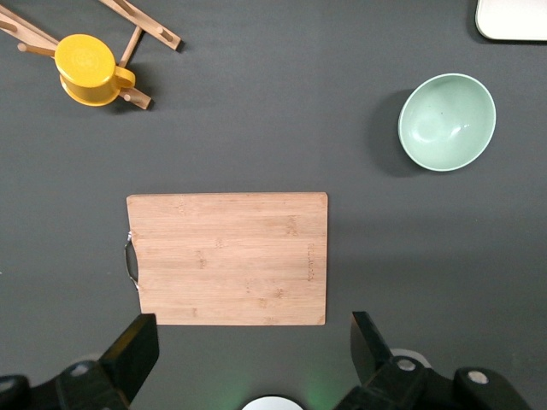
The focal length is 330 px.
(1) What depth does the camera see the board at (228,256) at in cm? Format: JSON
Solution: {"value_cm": 56.3}
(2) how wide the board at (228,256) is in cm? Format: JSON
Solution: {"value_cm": 32.6}
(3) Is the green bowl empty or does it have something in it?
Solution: The green bowl is empty.
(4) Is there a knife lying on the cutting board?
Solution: No, there isn't.
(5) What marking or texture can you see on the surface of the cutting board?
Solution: It has a light wood grain with scattered darker flecks.
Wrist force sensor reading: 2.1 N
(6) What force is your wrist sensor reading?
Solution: My wrist force sensor reads 2.1 N.
